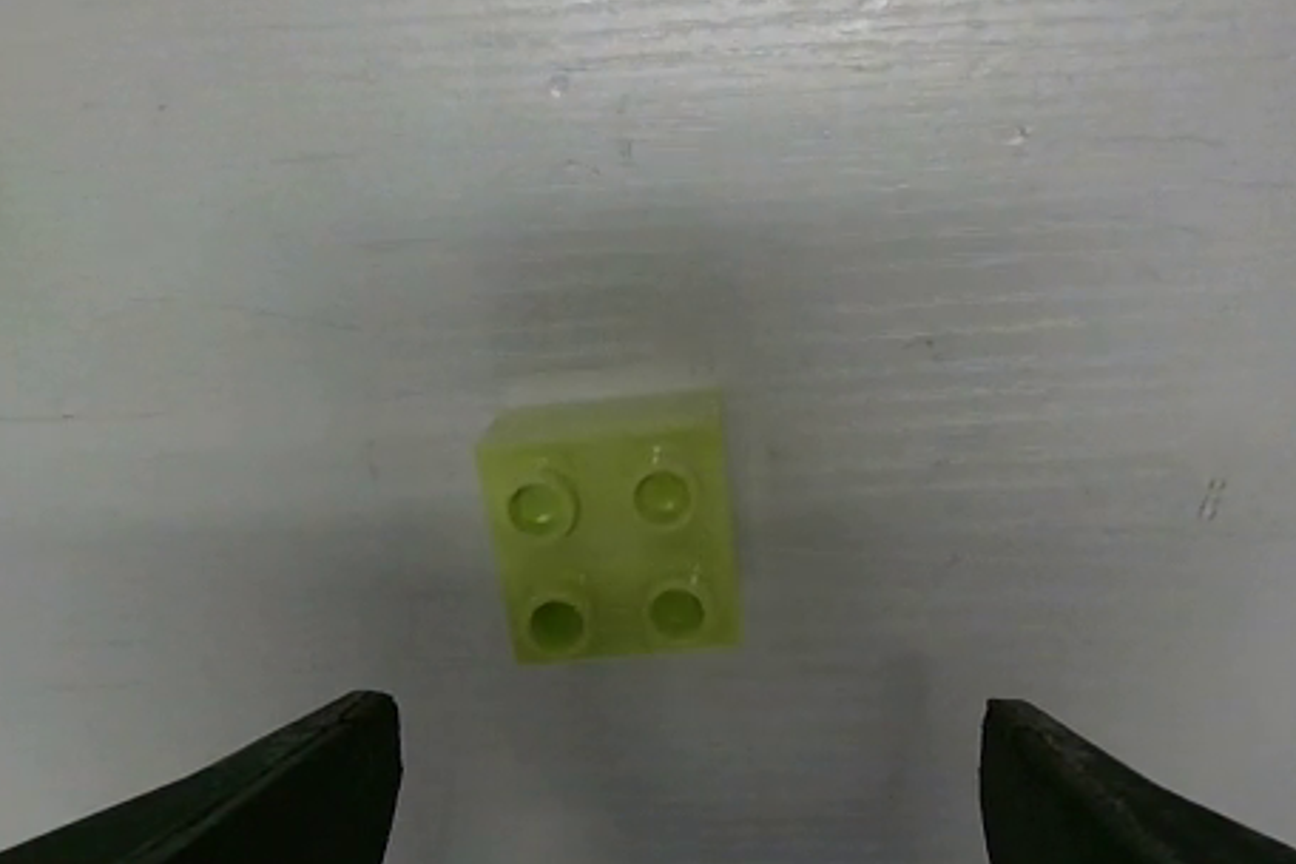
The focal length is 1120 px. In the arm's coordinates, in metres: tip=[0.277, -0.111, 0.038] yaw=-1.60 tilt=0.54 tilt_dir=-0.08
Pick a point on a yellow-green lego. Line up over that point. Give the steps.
Yellow-green lego: at (618, 530)
Going straight down, the gripper lands at: (685, 647)
Offset right in the image ≈ -0.008 m
Offset up in the image ≈ 0.025 m
Image right, in the arm's axes = (cos(yaw), sin(yaw)) = (cos(-1.60), sin(-1.60)) = (-0.029, -1.000)
Image up, in the arm's axes = (-sin(yaw), cos(yaw)) = (1.000, -0.029)
Move = offset right × image right + offset up × image up = -0.008 × (-0.029, -1.000) + 0.025 × (1.000, -0.029) = (0.025, 0.007) m
Target = tip + move = (0.277, -0.111) + (0.025, 0.007) = (0.302, -0.104) m
Length of the move = √(0.025² + 0.007²) = 0.026 m
Lined up before the move (within 0.02 m)? 0.026 ≥ 0.02, so no
